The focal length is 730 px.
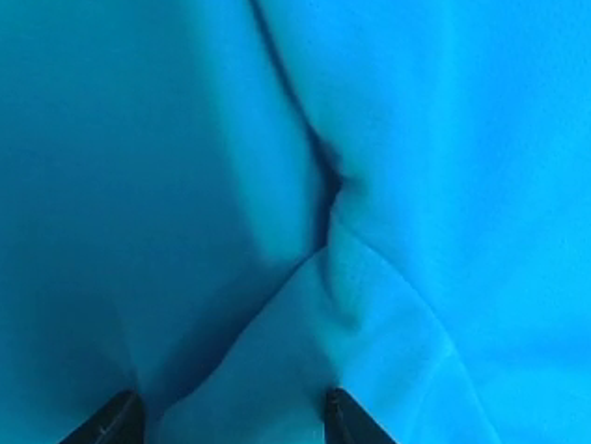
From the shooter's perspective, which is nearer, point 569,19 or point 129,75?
point 129,75

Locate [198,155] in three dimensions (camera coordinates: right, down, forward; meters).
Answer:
(-0.017, -0.011, 0.127)

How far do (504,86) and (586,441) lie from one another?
0.11m

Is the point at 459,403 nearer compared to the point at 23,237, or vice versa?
the point at 23,237

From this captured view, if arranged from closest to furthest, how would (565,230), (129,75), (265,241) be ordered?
(129,75), (265,241), (565,230)

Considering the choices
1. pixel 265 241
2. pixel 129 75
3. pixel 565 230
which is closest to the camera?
pixel 129 75

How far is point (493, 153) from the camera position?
5.83 inches

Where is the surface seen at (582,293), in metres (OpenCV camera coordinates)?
(0.067, 0.017, 0.172)

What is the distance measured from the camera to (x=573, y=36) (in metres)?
0.14

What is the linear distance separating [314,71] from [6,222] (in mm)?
57

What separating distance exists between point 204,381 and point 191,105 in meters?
0.06

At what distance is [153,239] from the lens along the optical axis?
0.13m

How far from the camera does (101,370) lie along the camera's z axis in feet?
0.45

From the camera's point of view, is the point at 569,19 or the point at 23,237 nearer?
the point at 23,237

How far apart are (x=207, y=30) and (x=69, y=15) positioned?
21mm

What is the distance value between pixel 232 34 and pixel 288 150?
2.3cm

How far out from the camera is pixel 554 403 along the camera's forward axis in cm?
18.6

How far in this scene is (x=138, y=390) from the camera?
14.3 centimetres

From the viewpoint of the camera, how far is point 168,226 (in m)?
0.13

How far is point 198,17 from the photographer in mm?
118

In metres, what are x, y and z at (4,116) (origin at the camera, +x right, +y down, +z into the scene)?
(-0.044, -0.016, 0.112)

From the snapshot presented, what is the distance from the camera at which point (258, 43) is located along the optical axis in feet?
0.41

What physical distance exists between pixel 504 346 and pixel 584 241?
29 millimetres
